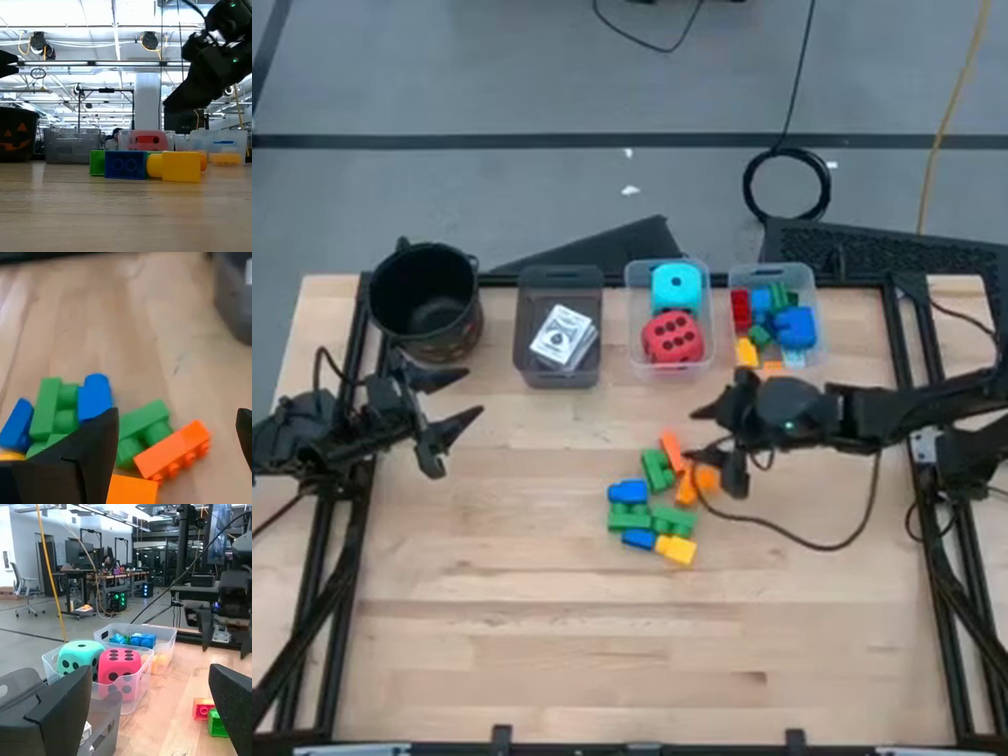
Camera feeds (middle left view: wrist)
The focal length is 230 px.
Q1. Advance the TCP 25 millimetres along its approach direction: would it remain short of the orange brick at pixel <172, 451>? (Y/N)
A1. Y.

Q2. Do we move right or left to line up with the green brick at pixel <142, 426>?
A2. Left.

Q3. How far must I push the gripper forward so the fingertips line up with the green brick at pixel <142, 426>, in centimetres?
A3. 7 centimetres.

